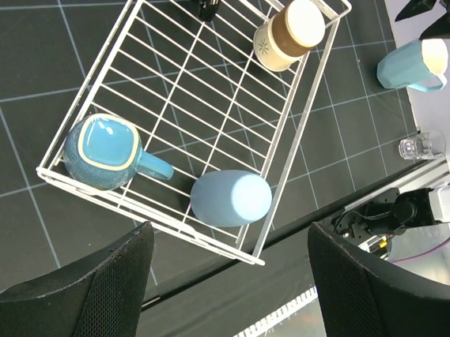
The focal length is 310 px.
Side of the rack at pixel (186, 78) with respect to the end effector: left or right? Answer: left
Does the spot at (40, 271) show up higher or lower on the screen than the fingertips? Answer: lower
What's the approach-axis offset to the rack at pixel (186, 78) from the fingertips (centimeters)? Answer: 35.5cm
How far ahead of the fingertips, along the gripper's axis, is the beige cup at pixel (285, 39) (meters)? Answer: 0.350m
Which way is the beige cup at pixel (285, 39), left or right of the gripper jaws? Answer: right
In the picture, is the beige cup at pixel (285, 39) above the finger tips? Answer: yes
